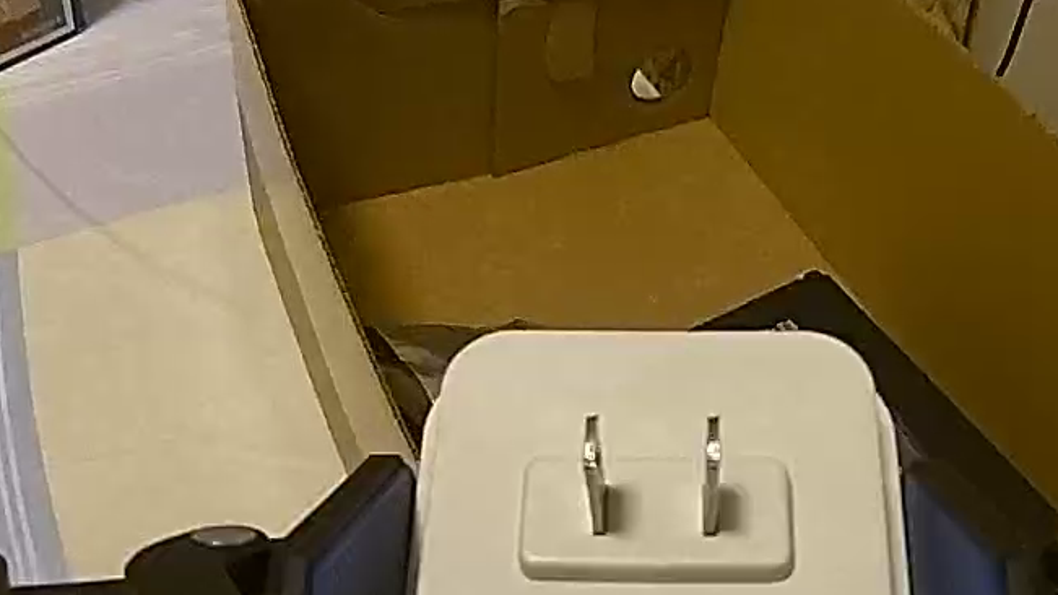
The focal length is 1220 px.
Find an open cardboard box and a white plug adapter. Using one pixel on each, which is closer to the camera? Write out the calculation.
Open cardboard box: at (906, 116), depth ≈ 42.3 cm
White plug adapter: at (652, 542), depth ≈ 11.8 cm
Comparison: 11.8 < 42.3
Answer: white plug adapter
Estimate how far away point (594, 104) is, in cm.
51.0
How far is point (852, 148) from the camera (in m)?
0.457
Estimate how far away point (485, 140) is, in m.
0.495
